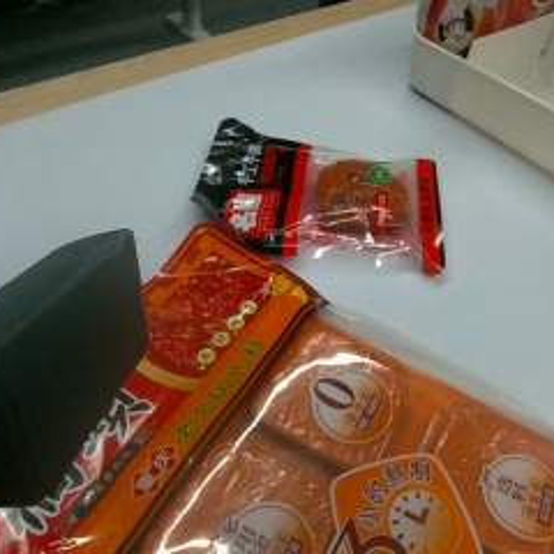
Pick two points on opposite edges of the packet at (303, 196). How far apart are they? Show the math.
Real size ≈ 15.4 cm
Edges: (201, 175), (438, 225)
Size in the image = √((438 − 201)² + (225 − 175)²) = 242 px
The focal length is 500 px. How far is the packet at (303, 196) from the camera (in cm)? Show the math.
Distance = focal length × real size / size in the image = 500 × 15.4 / 242 = 31.8 cm
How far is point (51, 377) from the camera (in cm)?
6.3
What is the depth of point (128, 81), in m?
0.410
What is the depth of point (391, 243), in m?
0.300
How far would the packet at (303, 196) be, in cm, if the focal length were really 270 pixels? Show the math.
Distance = focal length × real size / size in the image = 270 × 15.4 / 242 = 17.2 cm
